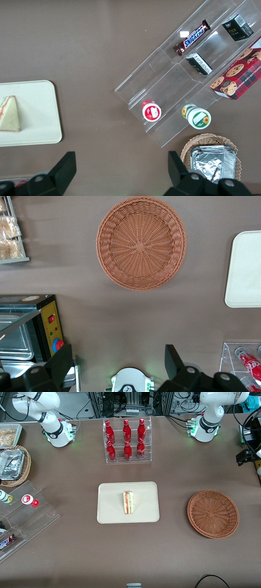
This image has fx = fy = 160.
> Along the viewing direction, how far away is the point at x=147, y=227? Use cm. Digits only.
53.1
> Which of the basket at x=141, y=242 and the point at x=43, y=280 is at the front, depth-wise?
basket at x=141, y=242
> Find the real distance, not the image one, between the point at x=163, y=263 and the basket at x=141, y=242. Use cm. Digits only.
10.7
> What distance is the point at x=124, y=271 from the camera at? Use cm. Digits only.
58.2
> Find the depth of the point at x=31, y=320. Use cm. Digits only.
54.8
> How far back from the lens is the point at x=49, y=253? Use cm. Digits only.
60.7
